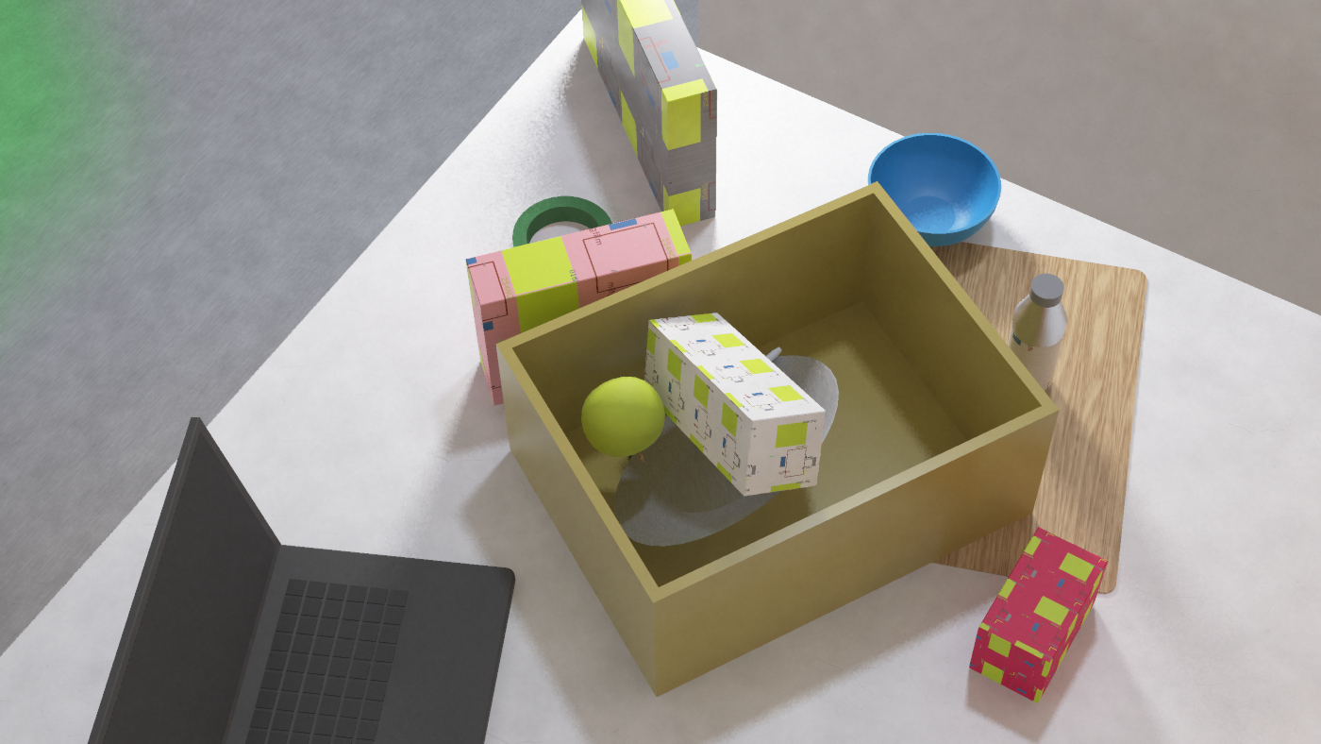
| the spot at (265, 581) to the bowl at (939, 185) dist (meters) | 0.8 |
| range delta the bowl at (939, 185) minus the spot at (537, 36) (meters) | -1.5 |
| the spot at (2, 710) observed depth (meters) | 1.8 |
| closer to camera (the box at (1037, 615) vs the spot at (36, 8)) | box at (1037, 615) |
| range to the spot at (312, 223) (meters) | 3.3 |
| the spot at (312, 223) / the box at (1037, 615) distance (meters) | 1.9 |
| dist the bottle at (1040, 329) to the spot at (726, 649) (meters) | 0.4 |
